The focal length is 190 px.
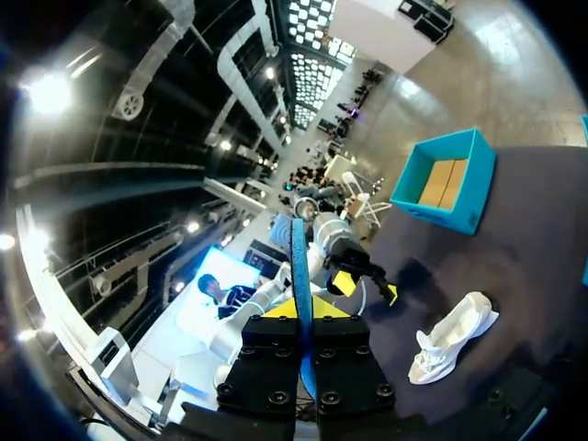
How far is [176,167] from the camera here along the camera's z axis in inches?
177.28

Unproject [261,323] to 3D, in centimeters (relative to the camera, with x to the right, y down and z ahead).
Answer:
(-2.2, 4.7, 8.2)

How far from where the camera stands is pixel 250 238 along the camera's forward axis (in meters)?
5.829

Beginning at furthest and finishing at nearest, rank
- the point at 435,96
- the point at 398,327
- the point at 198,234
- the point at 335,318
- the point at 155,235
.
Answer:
the point at 198,234, the point at 155,235, the point at 435,96, the point at 398,327, the point at 335,318

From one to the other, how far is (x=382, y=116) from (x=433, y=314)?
5.577m

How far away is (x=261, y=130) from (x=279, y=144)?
3.352 feet

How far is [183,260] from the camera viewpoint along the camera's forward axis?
5.961 m

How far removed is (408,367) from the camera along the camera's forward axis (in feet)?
1.328

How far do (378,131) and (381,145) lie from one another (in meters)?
0.939

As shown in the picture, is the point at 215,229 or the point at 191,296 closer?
the point at 191,296

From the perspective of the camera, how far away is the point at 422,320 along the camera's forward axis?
0.471 meters

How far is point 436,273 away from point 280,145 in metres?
8.087

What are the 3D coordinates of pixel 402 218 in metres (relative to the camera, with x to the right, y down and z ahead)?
(0.454, -0.037, 0.838)

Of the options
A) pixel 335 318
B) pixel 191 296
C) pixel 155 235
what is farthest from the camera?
pixel 155 235

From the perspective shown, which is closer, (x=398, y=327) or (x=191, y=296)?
(x=398, y=327)

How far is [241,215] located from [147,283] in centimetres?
446.8

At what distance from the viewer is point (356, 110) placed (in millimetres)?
6566

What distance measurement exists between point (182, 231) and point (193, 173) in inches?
80.70

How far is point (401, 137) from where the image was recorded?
9.733 feet

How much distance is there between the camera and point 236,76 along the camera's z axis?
4300 millimetres

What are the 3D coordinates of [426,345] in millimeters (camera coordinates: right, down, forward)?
(249, 249, 287)

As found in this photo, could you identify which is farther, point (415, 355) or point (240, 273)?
point (240, 273)

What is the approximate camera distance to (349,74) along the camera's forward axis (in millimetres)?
5626
